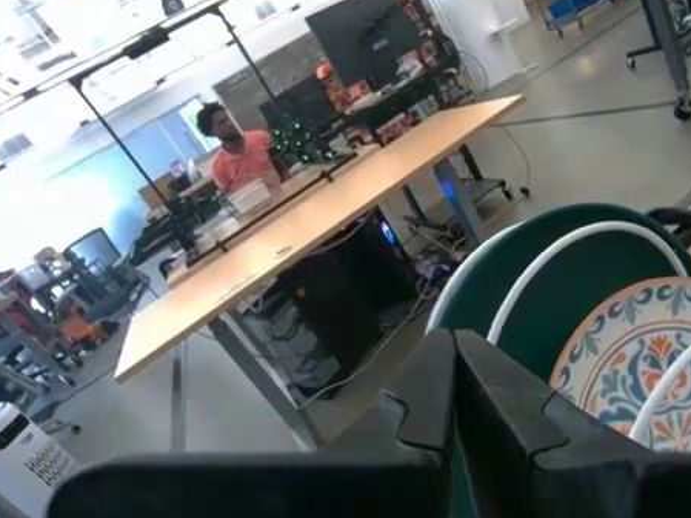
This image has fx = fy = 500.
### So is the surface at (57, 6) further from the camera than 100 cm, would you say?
yes

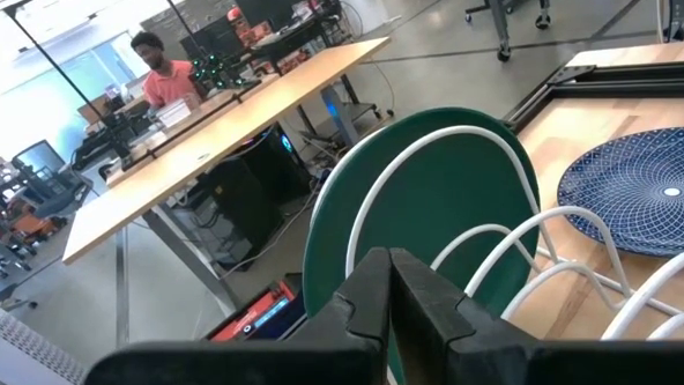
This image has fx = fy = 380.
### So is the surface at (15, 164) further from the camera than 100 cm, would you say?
yes

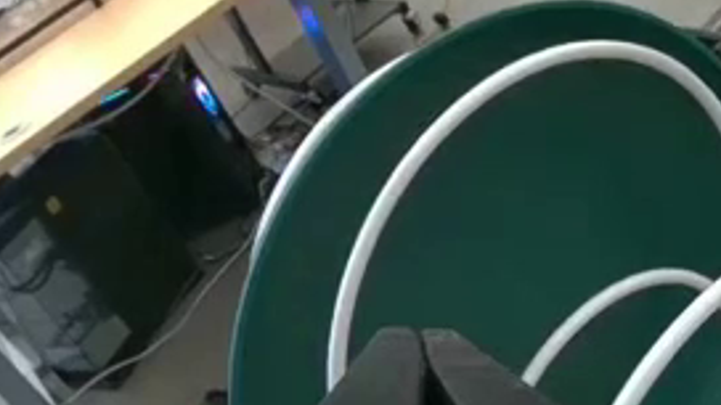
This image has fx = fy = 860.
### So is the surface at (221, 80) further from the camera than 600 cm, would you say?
no

